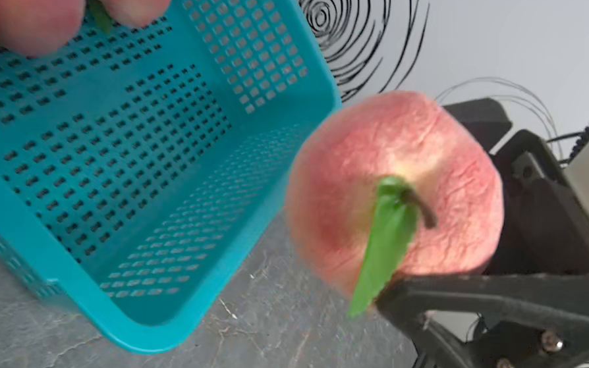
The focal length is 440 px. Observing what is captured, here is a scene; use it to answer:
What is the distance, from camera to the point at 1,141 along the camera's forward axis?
0.963 ft

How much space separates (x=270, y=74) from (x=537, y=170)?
1.040ft

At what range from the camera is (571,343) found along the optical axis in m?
0.147

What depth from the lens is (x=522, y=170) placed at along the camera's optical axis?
0.214 m

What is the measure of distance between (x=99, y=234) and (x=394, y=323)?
9.68 inches

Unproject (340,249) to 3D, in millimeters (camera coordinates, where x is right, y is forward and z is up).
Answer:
(16, 148, -21)

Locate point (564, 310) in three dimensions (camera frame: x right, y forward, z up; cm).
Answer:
(9.0, 13.9, -3.9)

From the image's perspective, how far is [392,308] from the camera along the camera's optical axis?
0.468 ft

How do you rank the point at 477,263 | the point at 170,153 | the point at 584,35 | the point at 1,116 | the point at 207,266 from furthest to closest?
1. the point at 584,35
2. the point at 170,153
3. the point at 1,116
4. the point at 207,266
5. the point at 477,263

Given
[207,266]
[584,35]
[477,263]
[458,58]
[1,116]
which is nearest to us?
[477,263]

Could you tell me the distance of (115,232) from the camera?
33.0 centimetres

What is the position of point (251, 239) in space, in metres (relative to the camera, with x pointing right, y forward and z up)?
(-0.028, 0.289, -0.036)

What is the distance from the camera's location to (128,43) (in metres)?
0.412

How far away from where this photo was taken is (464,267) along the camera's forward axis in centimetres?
14.5

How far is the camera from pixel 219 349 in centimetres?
36.8

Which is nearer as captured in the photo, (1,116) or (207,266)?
(207,266)

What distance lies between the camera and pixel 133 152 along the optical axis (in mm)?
371

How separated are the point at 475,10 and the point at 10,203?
602 millimetres

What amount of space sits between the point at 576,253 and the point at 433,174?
0.074 meters

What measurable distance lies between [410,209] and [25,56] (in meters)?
0.304

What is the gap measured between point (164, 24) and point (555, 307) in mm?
419

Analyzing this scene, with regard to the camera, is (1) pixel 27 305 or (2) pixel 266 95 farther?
(2) pixel 266 95

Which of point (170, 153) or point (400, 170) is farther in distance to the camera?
point (170, 153)
